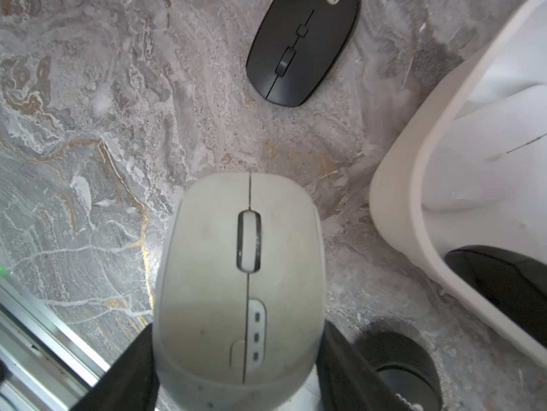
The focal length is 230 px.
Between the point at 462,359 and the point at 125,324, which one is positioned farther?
the point at 462,359

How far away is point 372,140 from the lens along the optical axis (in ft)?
0.641

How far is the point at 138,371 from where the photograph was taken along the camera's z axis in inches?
2.53

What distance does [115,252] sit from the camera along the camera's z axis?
6.80 inches

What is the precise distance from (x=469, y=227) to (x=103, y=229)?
0.291 m

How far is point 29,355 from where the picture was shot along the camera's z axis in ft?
0.541

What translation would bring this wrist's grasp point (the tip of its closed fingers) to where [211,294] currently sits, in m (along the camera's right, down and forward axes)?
(-0.006, -0.024, -0.026)

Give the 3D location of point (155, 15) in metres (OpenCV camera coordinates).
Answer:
(-0.098, -0.146, 0.175)

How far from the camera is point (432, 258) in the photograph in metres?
0.127

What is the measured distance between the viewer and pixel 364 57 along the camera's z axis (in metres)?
0.194

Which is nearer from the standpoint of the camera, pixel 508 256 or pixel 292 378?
pixel 292 378

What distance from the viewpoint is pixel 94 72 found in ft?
0.556

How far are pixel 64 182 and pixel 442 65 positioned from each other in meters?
0.318

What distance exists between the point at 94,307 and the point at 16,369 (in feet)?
0.264

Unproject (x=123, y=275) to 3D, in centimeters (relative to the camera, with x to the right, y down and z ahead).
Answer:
(-12.4, 5.4, 17.4)

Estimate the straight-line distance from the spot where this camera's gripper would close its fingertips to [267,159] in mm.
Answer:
125

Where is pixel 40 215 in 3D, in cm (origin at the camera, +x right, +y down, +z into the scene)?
(-19.5, 0.8, 16.5)

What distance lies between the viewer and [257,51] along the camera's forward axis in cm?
16.9

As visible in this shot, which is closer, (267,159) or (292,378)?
(292,378)

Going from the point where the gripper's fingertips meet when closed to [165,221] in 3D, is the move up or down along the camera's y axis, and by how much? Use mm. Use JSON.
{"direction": "up", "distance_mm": 38}

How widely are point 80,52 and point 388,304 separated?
317 millimetres

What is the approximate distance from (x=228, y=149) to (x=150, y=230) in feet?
0.293

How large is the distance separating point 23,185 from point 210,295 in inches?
8.54

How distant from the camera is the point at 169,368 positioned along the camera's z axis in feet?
0.212

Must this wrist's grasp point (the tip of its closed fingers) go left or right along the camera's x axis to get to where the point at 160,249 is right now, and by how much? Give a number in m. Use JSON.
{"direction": "left", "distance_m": 0.080}
